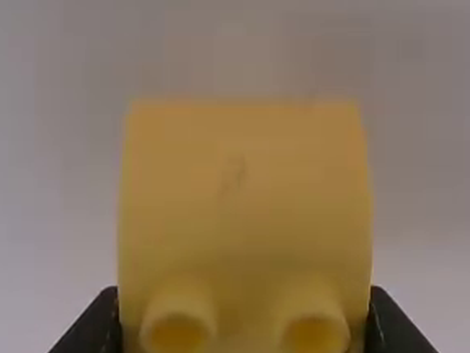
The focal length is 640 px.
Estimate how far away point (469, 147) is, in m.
0.120
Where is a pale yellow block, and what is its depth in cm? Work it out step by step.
Pixel: (243, 201)
Opposite edges: (119, 288), (368, 288)
Apparent size = 368 − 119 = 249 px
Actual size ≈ 3.2 cm
Distance = focal length × actual size / apparent size = 640 × 3.2 / 249 = 8.2 cm
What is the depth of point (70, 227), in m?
0.128
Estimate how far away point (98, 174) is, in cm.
12.2
